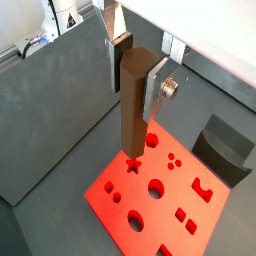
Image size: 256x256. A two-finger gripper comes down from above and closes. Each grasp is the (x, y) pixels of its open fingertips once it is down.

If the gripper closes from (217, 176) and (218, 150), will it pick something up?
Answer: Yes

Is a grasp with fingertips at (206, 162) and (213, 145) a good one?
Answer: Yes

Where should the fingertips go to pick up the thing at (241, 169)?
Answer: [[222, 178], [225, 154]]

